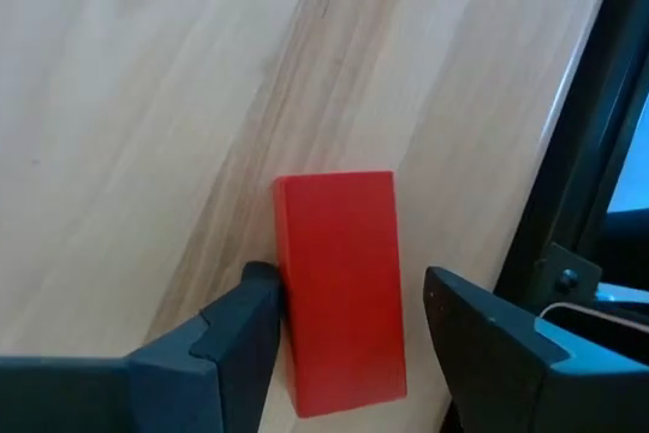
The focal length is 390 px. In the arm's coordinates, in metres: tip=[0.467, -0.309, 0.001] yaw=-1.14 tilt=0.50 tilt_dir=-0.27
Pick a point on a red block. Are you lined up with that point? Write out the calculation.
Red block: at (340, 289)
Spot straight below the gripper: (349, 289)
Gap right in the image ~ -0.011 m
Gap up in the image ~ 0.003 m
Image right, in the arm's axes = (cos(yaw), sin(yaw)) = (cos(-1.14), sin(-1.14)) = (0.418, -0.909)
Image up, in the arm's axes = (-sin(yaw), cos(yaw)) = (0.909, 0.418)
Move = gap right * image right + gap up * image up = -0.011 * (0.418, -0.909) + 0.003 * (0.909, 0.418) = (-0.002, 0.011) m
Target = tip + move = (0.467, -0.309) + (-0.002, 0.011) = (0.465, -0.298) m
Length of the move = sqrt((-0.002)**2 + 0.011**2) = 0.011 m
Lined up (within 0.02 m)? 0.011 < 0.02, so yes
